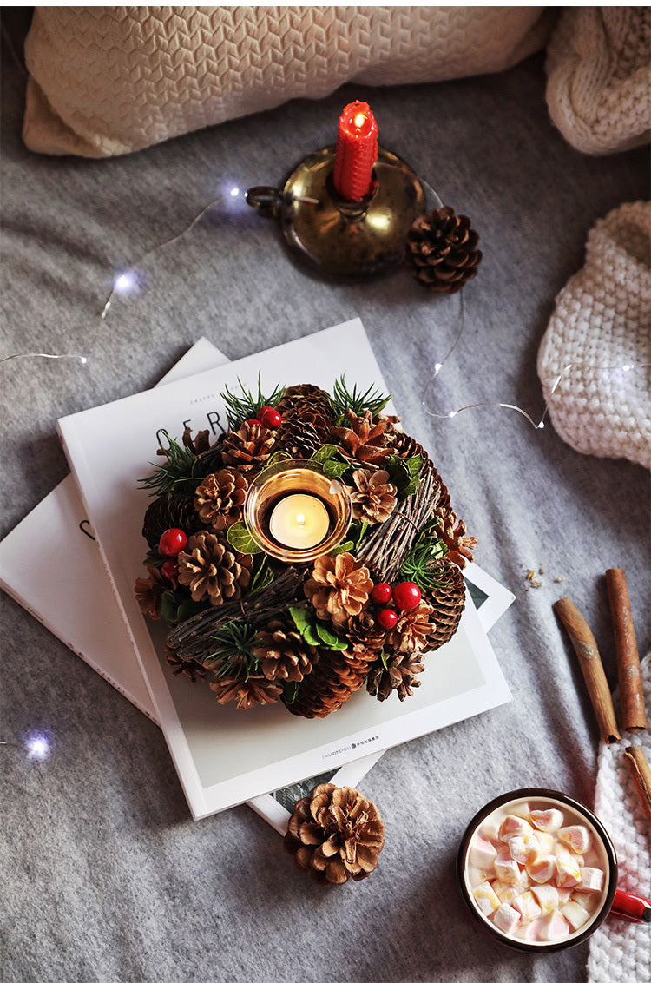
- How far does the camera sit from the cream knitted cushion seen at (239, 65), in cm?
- I'd say 76.2cm.
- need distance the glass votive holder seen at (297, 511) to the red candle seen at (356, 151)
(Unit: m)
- 0.228m
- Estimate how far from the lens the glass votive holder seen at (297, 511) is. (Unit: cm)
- The camera is 67.3cm from the glass votive holder seen at (297, 511).
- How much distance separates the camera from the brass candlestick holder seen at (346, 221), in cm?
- 80.1cm from the camera.
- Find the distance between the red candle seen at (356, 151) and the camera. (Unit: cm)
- 73.8cm, roughly.
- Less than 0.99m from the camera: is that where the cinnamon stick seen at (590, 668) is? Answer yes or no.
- Yes
